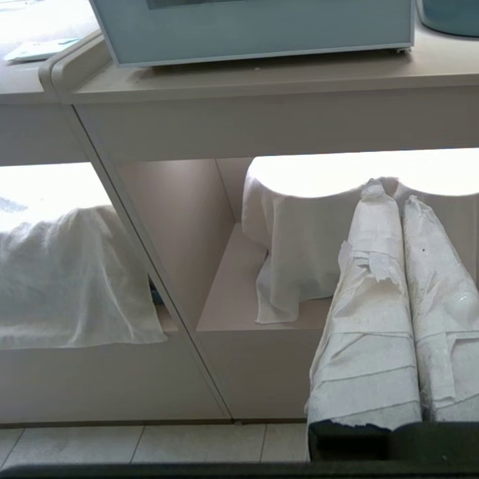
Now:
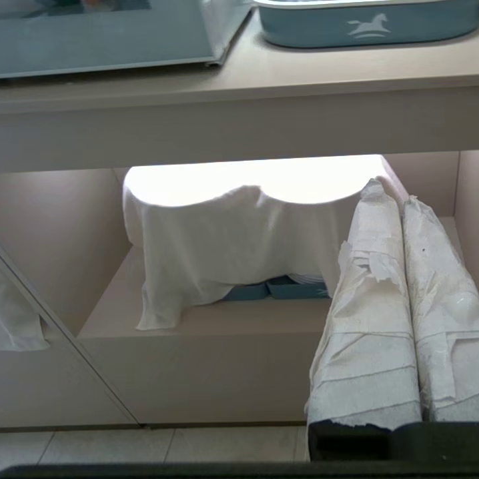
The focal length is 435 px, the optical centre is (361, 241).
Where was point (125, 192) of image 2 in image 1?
[250, 182]
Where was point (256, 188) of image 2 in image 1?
[394, 180]
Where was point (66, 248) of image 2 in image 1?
[188, 240]
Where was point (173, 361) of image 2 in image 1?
[288, 355]
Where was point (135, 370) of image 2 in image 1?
[245, 364]
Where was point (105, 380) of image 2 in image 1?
[212, 374]
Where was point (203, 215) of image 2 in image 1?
[339, 206]
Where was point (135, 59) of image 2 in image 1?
[331, 44]
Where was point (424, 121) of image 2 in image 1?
out of view
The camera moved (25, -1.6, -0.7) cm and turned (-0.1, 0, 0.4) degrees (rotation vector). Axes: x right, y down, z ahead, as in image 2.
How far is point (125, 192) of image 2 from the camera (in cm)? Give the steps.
In image 1: (250, 182)
Lens distortion: small
With the camera's turn undone = (250, 182) rotated by (0.1, 0, -0.4) degrees = (250, 182)
Parallax in x = 250 - 125 = 125 px
Pixels from centre = 250 - 361 = -111 px
Depth = (focal length * move right - pixels from centre * move ahead) / parallax = (435 * 25 - (-111) * (-0.7)) / 125 = (10875 - 77.7) / 125 = 10797.3 / 125 = 86.4 cm
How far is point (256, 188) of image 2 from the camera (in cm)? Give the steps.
In image 1: (394, 180)
Lens distortion: small
With the camera's turn undone = (394, 180) rotated by (0.1, 0, -0.4) degrees = (394, 179)
Parallax in x = 394 - 256 = 138 px
Pixels from centre = 394 - 361 = 33 px
Depth = (focal length * move right - pixels from centre * move ahead) / parallax = (435 * 25 - 33 * (-0.7)) / 138 = (10875 - (-23.1)) / 138 = 10898.1 / 138 = 79.0 cm
